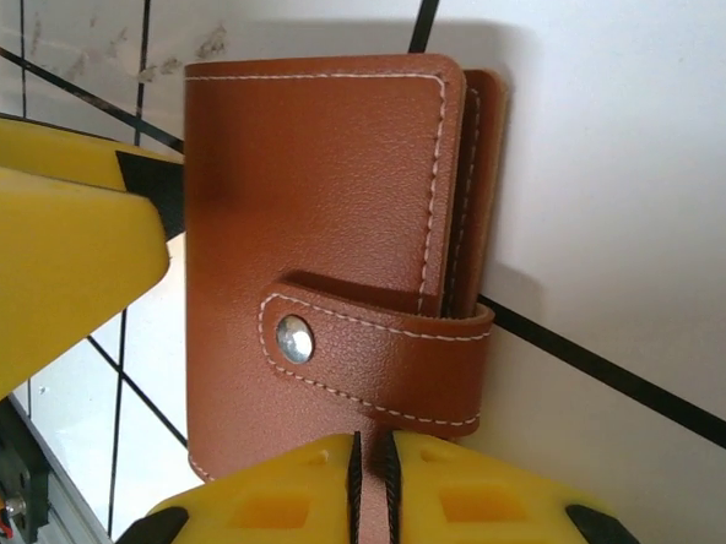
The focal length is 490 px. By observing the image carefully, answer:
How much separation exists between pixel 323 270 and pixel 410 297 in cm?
1.9

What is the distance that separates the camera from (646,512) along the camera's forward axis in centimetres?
7.9

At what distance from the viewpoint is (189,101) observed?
10.9cm

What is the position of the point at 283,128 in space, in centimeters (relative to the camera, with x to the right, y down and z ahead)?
(-1.5, -2.8, 9.3)

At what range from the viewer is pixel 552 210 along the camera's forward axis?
8.1cm

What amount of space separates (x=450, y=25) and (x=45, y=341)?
0.281 feet

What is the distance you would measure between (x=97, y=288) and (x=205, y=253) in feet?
0.118

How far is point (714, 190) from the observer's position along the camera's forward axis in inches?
2.64

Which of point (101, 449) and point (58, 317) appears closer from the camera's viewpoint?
point (58, 317)

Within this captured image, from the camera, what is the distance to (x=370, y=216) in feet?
0.281

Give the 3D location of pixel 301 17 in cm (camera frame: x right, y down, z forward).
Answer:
(-1.4, -5.7, 10.9)

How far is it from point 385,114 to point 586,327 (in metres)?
0.049

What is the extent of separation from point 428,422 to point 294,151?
0.056 m

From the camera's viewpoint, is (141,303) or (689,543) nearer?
(689,543)

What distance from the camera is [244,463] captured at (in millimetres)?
118

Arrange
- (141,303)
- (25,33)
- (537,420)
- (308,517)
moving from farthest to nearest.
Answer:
(25,33)
(141,303)
(537,420)
(308,517)

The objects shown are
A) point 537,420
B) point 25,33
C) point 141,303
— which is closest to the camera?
point 537,420

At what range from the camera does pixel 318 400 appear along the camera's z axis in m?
0.098

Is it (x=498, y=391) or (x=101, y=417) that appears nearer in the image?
(x=498, y=391)

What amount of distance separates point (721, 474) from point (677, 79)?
59 millimetres

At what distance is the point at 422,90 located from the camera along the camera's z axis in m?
0.077

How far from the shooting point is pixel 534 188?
8.3 centimetres

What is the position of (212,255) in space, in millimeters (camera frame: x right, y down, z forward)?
(-35, -4, 111)
